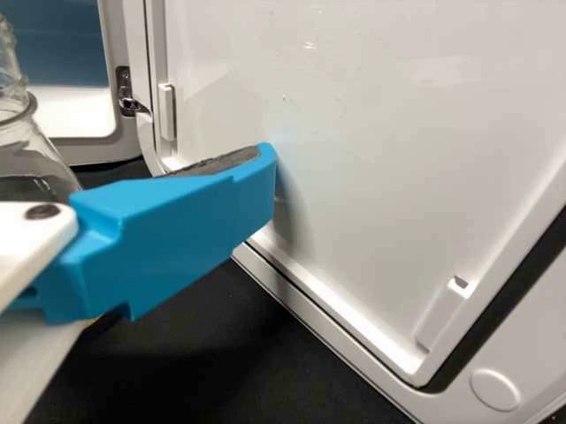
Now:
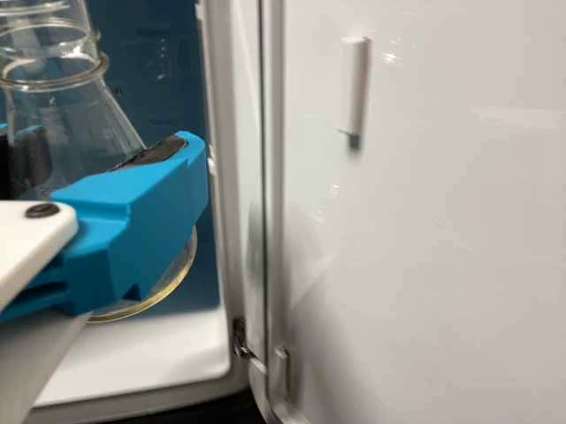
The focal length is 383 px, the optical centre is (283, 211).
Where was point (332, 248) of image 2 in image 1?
out of view
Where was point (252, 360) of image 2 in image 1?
[139, 114]
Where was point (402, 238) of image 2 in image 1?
out of view
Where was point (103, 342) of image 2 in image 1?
out of view
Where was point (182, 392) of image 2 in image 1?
[67, 149]
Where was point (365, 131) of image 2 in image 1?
out of view
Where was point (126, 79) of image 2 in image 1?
out of view
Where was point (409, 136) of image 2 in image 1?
out of view
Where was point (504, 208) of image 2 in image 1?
out of view
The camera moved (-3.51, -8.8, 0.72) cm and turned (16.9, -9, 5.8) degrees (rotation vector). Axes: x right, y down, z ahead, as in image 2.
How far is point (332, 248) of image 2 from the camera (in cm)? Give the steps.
Match in image 1: out of view, so can't triangulate
Depth by eye ≈ 18.2 cm
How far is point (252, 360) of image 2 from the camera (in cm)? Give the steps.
Match in image 1: (139, 114)
Lens distortion: small
Without the rotation = (139, 114) rotated by (-16.9, 9, -5.8) degrees = (204, 242)
Disparity in y = 242 − 360 = -118 px
Pixels from centre = 242 − 211 = 31 px
Depth = (focal length × move down − pixels from centre × move ahead) ÷ disparity = (383 × (-8.8) − 31 × 0.72) ÷ (-118) = (-3370.4 − 22.32) ÷ (-118) = -3392.72 ÷ (-118) = 28.8 cm
